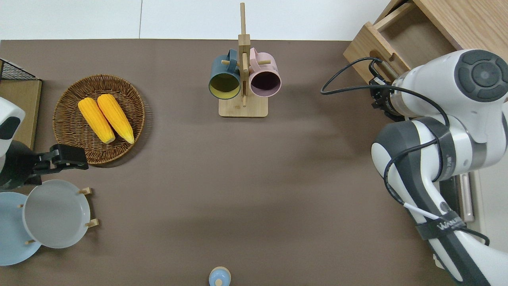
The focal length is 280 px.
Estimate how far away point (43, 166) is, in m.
0.43
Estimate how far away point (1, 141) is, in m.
0.34
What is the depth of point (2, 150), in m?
0.34
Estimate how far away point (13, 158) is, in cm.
37.3
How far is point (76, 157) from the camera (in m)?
0.46
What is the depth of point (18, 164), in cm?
38.0
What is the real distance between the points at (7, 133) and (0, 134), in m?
0.01
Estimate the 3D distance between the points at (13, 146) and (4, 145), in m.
0.04
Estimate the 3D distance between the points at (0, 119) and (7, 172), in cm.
7.6
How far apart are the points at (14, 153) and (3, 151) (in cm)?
3.4
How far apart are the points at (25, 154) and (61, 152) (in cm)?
4.3
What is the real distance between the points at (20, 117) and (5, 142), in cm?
3.5
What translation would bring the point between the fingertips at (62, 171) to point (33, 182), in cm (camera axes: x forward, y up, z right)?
-2.2, -1.7, -3.7
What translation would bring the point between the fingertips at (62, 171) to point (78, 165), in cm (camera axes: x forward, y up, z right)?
-2.8, 1.4, 4.8
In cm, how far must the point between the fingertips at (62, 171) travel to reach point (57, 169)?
7.9
